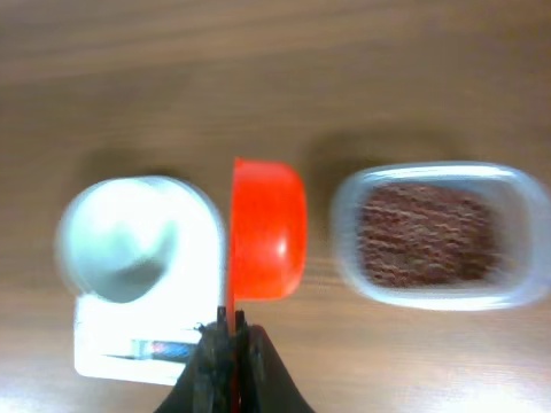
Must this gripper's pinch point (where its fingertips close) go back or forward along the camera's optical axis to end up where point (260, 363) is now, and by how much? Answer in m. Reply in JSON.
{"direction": "back", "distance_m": 0.024}

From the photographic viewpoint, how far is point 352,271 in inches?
12.90

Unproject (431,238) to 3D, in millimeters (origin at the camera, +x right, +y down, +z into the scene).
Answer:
(137, 28, 345)

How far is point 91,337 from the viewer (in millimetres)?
397

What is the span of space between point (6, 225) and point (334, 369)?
0.434 meters

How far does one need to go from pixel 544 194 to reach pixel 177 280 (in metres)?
0.377

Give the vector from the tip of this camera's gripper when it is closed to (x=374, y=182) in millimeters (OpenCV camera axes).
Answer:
(97, -56, 250)

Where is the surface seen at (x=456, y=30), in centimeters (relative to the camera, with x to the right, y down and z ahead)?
(19.6, -19.2, 42.2)

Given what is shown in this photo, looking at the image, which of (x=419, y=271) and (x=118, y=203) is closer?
(x=419, y=271)

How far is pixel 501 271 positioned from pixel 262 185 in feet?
0.945

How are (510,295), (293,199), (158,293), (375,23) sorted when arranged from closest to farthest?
(293,199) → (510,295) → (158,293) → (375,23)

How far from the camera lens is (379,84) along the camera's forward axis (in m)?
0.423

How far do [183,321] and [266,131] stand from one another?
23.0 cm

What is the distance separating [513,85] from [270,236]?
39.8cm

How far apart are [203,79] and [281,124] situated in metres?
0.113

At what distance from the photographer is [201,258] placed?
0.386m

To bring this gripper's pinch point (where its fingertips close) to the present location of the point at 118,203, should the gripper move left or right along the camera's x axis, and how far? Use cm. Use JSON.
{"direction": "left", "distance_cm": 15.7}

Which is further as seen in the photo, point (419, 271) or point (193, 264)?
point (193, 264)

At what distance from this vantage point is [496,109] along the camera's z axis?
407 mm

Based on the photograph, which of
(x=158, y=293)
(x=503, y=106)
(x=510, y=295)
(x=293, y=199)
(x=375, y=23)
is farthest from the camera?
(x=375, y=23)

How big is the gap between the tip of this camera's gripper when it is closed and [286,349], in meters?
0.323

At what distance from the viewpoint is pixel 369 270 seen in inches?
13.11

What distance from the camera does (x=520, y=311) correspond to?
380 mm

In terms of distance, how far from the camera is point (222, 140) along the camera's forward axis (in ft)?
1.419

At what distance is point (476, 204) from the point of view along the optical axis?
36.4 centimetres

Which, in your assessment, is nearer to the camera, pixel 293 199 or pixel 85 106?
pixel 293 199

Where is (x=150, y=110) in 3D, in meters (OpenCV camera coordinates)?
(-0.154, -0.118, 0.447)
